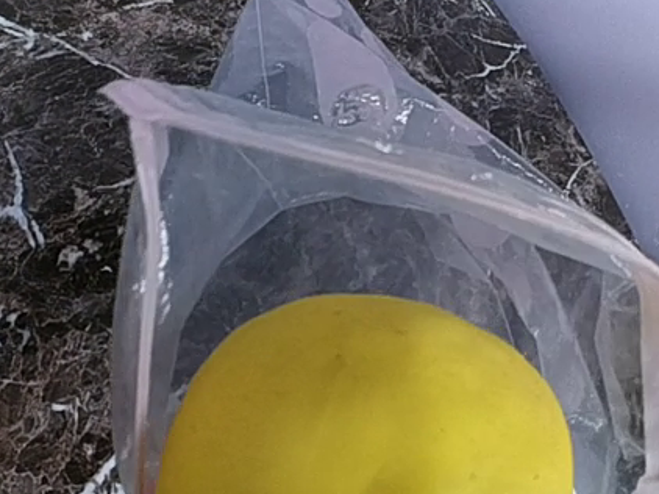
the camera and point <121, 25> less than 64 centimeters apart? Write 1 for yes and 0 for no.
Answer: 1
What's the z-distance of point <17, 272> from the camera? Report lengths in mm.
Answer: 257 millimeters
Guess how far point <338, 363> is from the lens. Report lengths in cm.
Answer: 7.6 centimeters
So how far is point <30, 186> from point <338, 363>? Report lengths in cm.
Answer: 26.9 centimeters
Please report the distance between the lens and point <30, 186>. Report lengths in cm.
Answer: 27.5 centimeters
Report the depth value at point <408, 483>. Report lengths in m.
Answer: 0.066 meters
